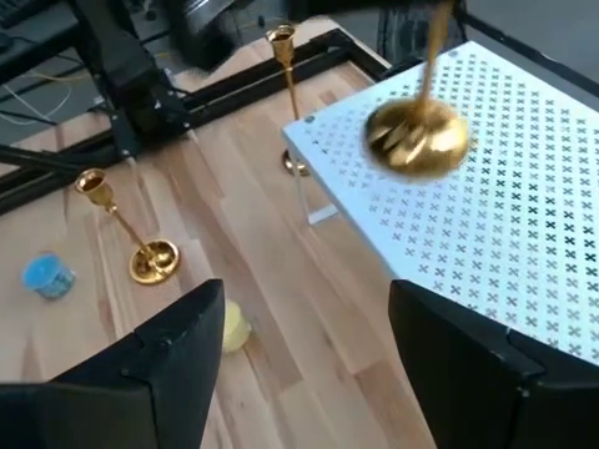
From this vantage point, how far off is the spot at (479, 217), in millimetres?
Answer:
310 mm.
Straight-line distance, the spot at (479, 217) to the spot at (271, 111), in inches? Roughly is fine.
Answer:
18 in.
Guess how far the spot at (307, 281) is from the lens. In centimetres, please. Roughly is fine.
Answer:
47 cm.
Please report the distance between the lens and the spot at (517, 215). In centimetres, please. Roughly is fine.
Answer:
31 cm.
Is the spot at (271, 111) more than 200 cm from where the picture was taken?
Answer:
Nope.
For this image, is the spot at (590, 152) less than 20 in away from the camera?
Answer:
Yep.
